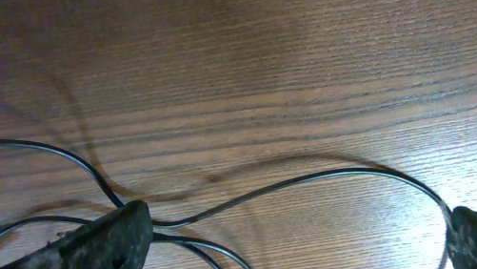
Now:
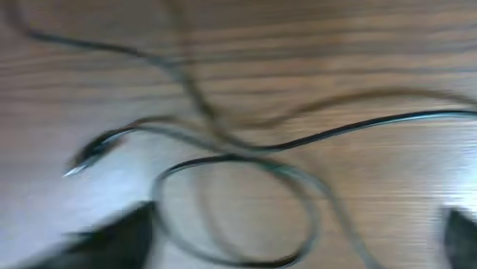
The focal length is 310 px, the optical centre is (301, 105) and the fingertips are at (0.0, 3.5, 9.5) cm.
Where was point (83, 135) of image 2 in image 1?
out of view
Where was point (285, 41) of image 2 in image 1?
[186, 119]
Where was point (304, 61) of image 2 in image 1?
[205, 137]
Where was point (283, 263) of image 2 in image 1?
out of view
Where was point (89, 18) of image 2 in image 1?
out of view
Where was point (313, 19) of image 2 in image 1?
[209, 99]
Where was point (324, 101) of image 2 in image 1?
[228, 171]
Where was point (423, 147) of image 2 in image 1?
[321, 202]
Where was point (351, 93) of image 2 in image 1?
[253, 161]
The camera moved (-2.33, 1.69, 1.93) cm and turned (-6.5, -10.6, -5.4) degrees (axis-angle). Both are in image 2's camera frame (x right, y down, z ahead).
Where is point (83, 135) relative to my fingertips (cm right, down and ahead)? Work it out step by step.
In image 1: out of view, so can't triangulate
Depth ≈ 21.0 cm
Right of the camera ≈ -15.0 cm
Down from the camera ≈ 2.0 cm
From the fingertips = (right, down, depth) - fingertips = (-15.0, 2.0, 21.0) - (0.0, 3.5, 9.5) = (-15.0, -1.5, 11.5) cm
Between the fingers? no
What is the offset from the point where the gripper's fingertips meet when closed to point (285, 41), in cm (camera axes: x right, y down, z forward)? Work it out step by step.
In image 1: (186, 119)
Lens distortion: small
Corrected for the turn = (186, 119) rotated by (6.5, 10.6, 5.4) degrees = (248, 76)
Parallax in x = 248 - 285 = -37 px
Pixels from centre = 248 - 301 = -53 px
Depth = (focal length × move right - pixels from centre × move ahead) / parallax = (310 × (-2.33) - (-53) × 1.93) / (-37) = (-722.3 - (-102.29)) / (-37) = -620.01 / (-37) = 16.8 cm
Right of the camera = (x - centre x) × depth / focal length = (285 - 301) × 16.8 / 310 = -0.9 cm
Down from the camera = (y - centre y) × depth / focal length = (41 - 105) × 16.8 / 310 = -3.5 cm
From the fingertips = (right, down, depth) - fingertips = (-0.9, -3.5, 16.8) - (0.0, 3.5, 9.5) = (-0.9, -7.0, 7.3) cm
Between the fingers? no
